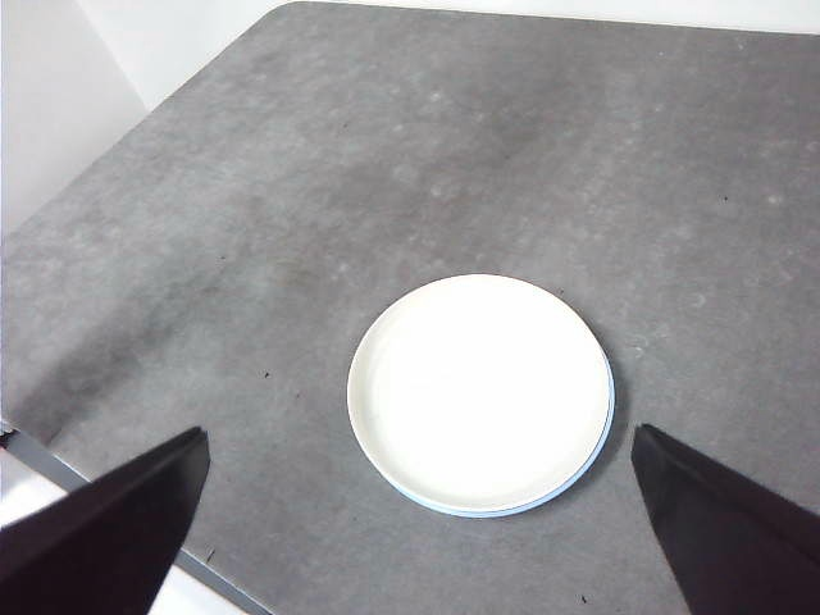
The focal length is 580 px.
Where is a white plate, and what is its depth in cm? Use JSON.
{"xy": [482, 396], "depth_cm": 46.7}
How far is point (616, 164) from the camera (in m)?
0.598
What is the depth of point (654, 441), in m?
0.112
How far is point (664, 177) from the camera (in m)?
0.574
